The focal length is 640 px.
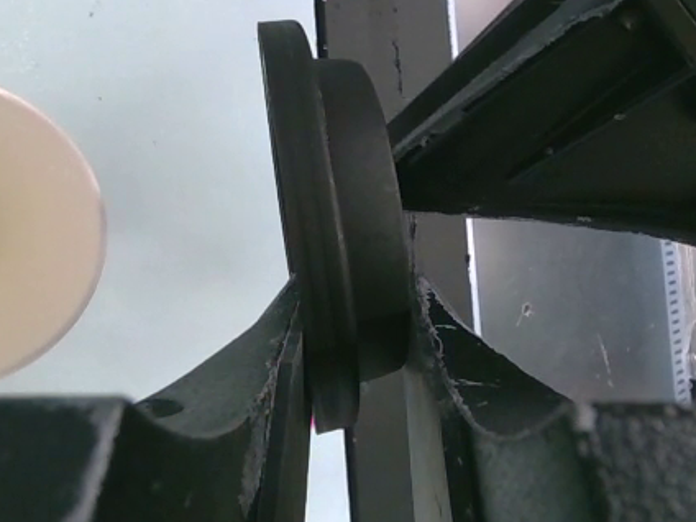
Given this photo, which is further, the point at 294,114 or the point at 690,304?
the point at 690,304

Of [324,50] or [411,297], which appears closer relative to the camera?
[411,297]

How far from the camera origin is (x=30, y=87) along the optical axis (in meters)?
0.278

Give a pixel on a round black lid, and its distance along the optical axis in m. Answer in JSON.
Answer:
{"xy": [338, 210], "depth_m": 0.107}

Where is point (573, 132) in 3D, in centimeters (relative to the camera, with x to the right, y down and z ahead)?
(5.3, -3.0, 14.6)

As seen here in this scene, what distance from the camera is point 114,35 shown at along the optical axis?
0.303 m

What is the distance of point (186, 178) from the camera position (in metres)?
0.326

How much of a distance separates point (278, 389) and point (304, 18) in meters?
0.336

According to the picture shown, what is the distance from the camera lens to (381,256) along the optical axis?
11.4cm

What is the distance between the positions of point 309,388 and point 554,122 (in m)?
0.084

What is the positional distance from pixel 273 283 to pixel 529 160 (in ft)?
0.745

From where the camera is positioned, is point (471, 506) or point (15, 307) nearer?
point (471, 506)

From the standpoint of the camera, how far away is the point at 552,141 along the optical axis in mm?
149

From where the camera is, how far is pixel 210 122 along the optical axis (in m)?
0.336

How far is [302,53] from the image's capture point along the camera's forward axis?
113 millimetres

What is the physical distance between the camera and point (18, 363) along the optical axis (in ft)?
0.616

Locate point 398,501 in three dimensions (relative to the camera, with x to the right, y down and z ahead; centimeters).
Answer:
(3.2, 15.0, 41.2)

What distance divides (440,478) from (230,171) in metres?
0.282
